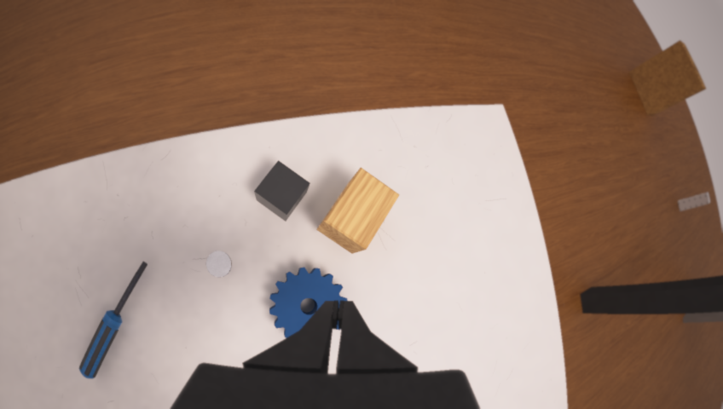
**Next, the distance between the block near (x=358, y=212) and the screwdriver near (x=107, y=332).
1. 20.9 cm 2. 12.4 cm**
1

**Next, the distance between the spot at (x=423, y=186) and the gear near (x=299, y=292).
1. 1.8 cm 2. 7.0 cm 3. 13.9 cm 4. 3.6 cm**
3

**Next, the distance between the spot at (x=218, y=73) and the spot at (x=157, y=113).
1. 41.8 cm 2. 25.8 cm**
2

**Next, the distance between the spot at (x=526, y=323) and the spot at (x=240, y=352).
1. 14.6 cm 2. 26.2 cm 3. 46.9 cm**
2

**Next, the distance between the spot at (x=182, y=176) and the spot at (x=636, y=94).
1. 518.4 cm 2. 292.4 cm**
2

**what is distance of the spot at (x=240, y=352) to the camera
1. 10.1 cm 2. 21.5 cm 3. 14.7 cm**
2

